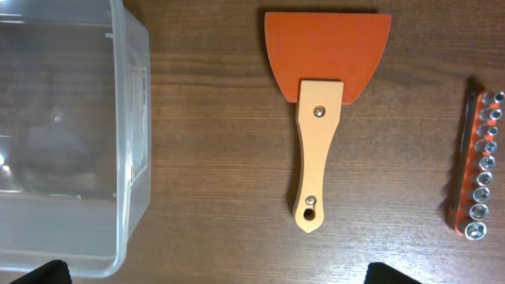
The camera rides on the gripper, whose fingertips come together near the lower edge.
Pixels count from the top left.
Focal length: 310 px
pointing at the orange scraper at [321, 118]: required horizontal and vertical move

9 centimetres right, 0 centimetres up

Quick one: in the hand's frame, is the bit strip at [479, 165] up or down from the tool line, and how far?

3 centimetres down

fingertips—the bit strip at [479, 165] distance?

27 centimetres

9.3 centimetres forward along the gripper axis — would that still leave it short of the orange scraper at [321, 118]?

yes

